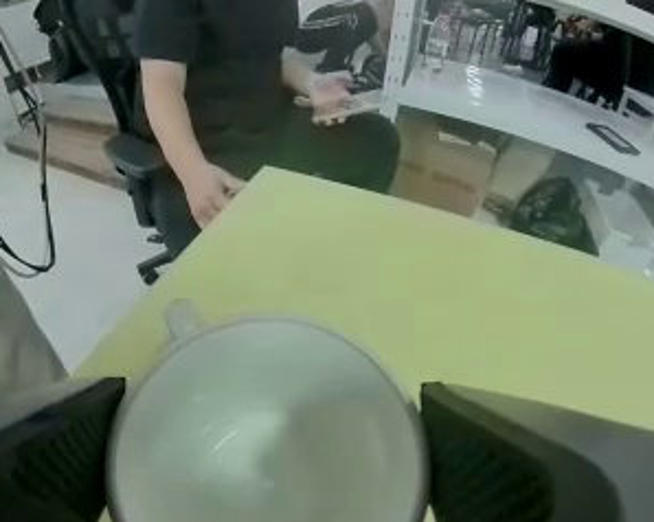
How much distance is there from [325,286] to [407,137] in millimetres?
998

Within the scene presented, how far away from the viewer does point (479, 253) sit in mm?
281

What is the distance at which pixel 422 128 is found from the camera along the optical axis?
41.04 inches

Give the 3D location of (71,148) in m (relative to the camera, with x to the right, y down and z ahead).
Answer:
(-1.614, -0.697, 1.625)

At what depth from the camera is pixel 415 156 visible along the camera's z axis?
1123 mm

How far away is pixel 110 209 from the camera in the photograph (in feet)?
4.620

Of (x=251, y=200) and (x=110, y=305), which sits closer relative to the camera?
(x=251, y=200)

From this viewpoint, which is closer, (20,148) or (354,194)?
(354,194)

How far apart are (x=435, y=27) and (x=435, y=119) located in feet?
0.951

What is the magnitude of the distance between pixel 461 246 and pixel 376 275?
0.287 feet

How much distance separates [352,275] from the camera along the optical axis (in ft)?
0.828

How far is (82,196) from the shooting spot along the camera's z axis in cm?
144.5

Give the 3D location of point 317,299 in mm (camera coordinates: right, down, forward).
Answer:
(-7, 27, 235)

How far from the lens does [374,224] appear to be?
291 mm

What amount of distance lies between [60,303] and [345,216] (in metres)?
1.308

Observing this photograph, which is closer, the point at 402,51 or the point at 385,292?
the point at 385,292

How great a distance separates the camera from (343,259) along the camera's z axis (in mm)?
262
